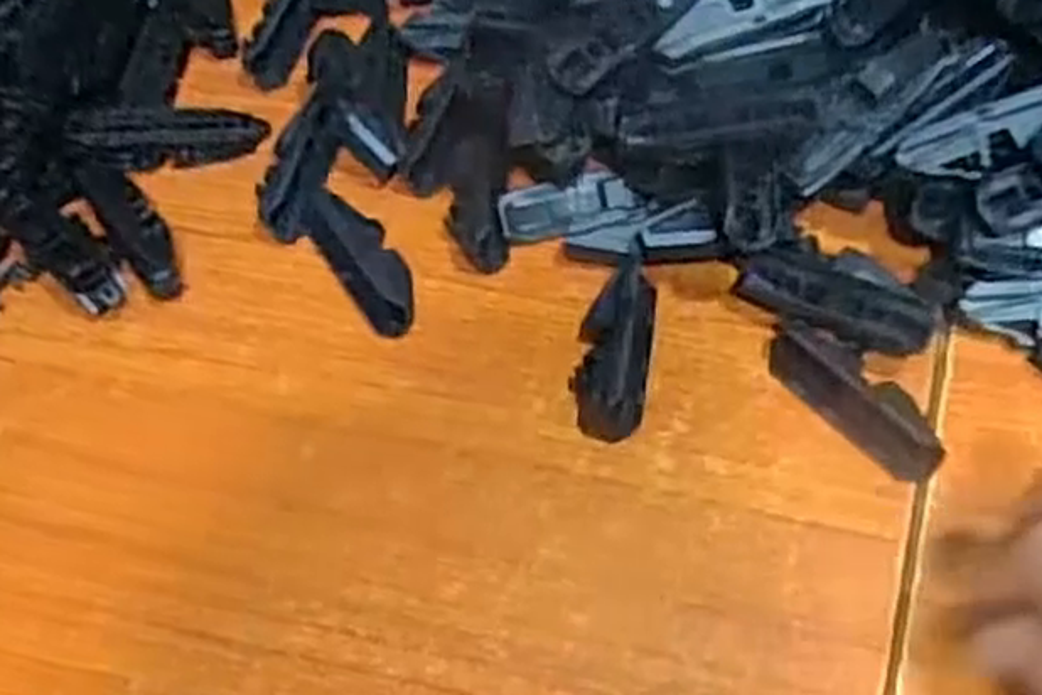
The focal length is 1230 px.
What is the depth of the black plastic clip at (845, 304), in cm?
45.1
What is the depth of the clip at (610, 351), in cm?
44.9
